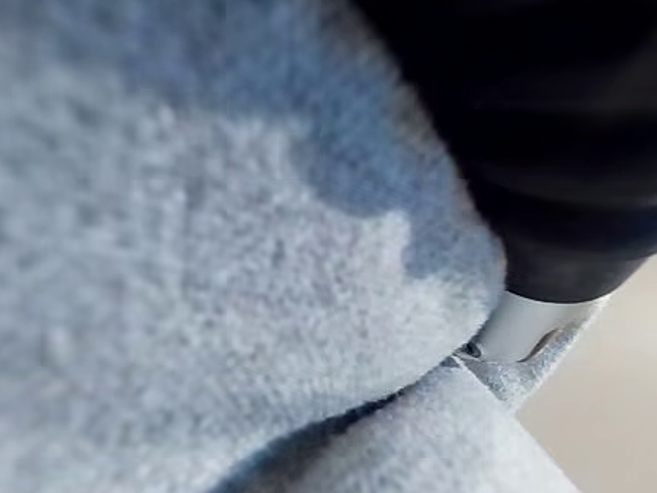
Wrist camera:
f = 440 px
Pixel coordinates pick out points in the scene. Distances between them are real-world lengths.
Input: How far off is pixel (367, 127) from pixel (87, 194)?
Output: ~3.4 cm
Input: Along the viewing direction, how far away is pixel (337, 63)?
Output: ~5.4 cm
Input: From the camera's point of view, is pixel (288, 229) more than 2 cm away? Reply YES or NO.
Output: YES
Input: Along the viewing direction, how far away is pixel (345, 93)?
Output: ~5.5 cm
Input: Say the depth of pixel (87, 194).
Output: ~4.5 cm
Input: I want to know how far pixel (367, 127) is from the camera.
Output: ~5.8 cm
